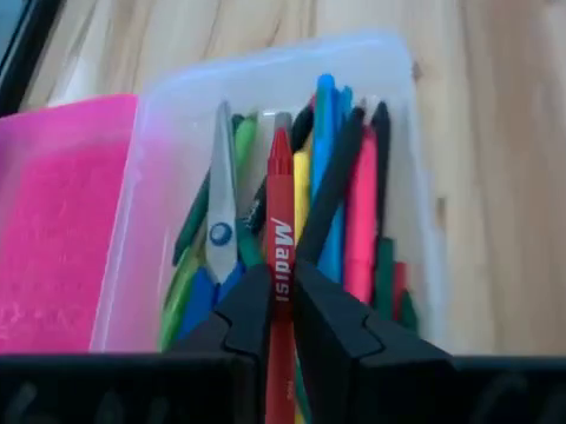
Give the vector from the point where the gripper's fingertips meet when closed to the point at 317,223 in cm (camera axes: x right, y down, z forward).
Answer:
(1.3, -1.6, 4.4)

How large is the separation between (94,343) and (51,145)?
161 millimetres

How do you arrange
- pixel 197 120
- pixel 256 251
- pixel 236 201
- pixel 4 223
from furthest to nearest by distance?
pixel 4 223 → pixel 197 120 → pixel 236 201 → pixel 256 251

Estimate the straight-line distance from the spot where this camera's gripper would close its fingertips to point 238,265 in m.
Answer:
0.06

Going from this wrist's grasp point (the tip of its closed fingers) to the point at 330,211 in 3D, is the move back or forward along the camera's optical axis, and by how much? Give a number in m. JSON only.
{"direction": "forward", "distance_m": 0.046}

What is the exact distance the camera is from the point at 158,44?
0.920ft

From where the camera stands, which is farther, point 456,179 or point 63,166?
point 63,166

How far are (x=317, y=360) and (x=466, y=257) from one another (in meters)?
0.11

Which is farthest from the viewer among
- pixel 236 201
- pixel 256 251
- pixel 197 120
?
pixel 197 120

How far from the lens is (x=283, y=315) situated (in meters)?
0.10

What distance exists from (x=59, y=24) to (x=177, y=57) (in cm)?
16.4

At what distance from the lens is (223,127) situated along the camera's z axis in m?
0.21

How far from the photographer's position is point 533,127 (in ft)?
0.58

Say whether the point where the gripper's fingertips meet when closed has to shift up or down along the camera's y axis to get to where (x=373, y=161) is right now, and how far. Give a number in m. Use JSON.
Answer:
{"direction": "up", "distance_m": 0.042}

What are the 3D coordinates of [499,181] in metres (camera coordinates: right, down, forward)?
(0.092, -0.013, 0.172)

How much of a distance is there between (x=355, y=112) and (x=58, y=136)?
0.20 m

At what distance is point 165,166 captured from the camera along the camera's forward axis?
0.20 metres

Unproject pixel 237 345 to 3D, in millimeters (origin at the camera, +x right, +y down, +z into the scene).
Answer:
(-7, 22, 61)

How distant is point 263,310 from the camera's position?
0.245 feet

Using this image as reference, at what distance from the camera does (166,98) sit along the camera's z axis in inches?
8.31

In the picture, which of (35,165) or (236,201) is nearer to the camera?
(236,201)

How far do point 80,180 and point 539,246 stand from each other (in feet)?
0.82

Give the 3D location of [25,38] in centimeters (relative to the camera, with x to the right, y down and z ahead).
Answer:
(-23.5, -15.9, 32.7)

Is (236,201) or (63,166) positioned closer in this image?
(236,201)

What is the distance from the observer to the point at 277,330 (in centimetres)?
9.2

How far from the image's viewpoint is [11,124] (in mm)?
249

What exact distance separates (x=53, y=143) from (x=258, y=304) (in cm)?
24.0
